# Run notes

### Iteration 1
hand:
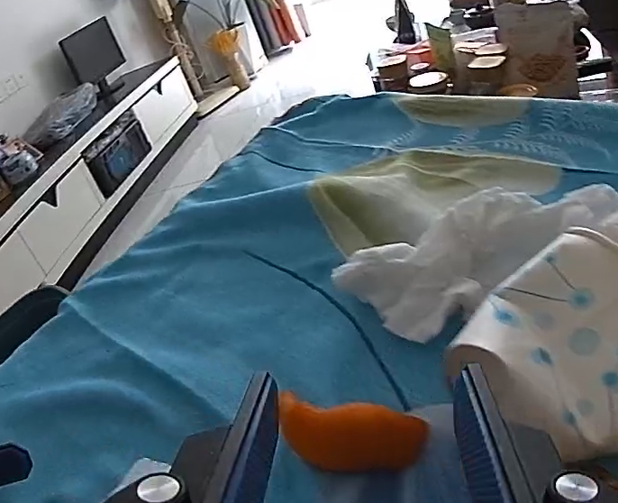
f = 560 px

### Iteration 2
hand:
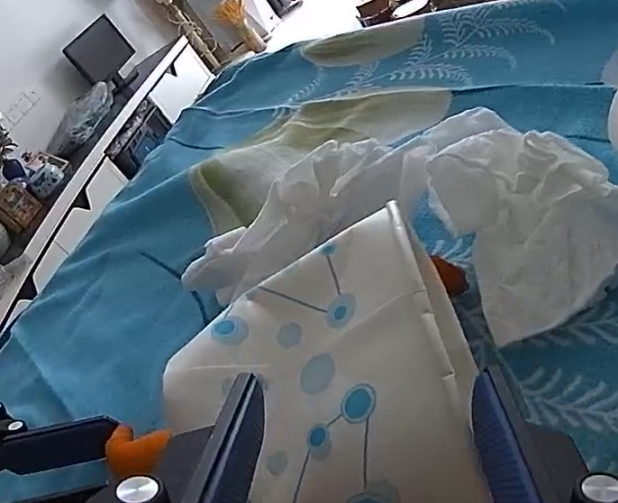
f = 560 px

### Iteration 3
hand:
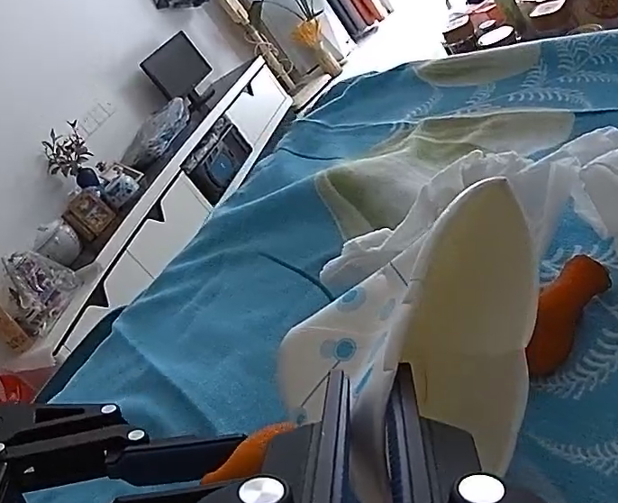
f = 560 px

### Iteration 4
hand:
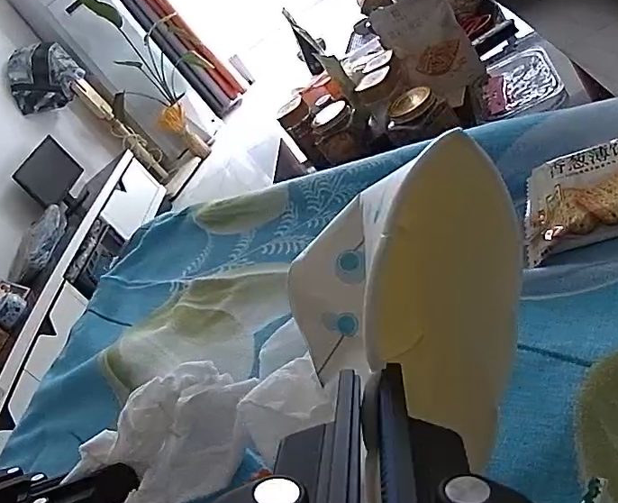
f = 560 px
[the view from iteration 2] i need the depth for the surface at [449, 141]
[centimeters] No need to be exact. 20
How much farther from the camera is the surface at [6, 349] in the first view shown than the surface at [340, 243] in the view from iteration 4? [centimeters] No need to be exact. 38
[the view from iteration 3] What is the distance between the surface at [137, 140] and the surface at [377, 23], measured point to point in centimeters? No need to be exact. 202
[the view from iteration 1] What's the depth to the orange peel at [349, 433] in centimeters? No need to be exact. 20
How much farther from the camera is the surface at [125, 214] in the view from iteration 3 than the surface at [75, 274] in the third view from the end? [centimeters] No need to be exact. 169
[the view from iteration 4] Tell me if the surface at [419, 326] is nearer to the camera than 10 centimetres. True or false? false
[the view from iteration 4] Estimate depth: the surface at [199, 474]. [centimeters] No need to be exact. 22
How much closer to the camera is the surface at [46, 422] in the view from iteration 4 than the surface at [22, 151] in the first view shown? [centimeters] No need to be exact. 166
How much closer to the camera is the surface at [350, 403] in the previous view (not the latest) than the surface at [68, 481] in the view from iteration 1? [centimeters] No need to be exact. 13
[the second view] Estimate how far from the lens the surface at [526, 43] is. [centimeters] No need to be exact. 26
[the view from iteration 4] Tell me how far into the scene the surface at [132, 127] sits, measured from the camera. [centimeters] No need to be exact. 331
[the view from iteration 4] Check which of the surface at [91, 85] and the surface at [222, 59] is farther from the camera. surface at [222, 59]
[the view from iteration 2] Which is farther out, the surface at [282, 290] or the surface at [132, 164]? surface at [132, 164]
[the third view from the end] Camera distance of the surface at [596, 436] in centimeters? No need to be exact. 12
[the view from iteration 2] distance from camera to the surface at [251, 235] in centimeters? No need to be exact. 22
